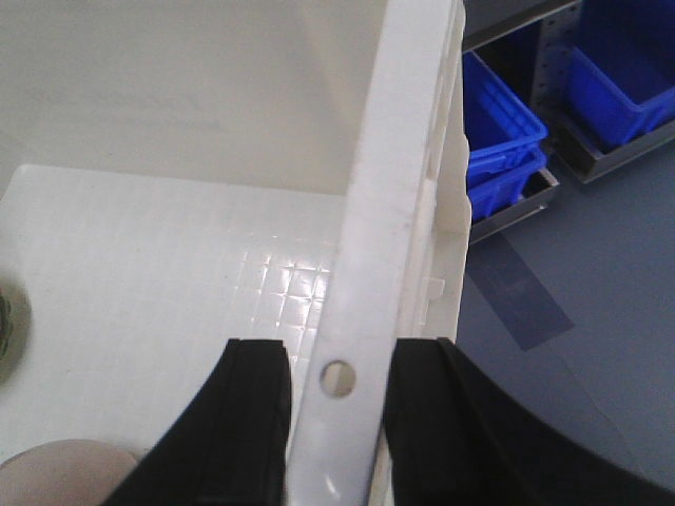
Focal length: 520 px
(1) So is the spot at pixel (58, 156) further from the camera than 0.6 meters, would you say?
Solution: No
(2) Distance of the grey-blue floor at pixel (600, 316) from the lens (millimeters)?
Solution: Approximately 1174 millimeters
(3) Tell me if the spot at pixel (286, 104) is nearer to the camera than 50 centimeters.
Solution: Yes
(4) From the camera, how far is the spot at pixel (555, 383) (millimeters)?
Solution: Approximately 1144 millimeters
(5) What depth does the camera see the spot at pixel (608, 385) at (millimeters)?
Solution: Approximately 1119 millimeters
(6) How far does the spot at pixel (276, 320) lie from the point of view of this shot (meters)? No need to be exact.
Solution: Approximately 0.35 meters
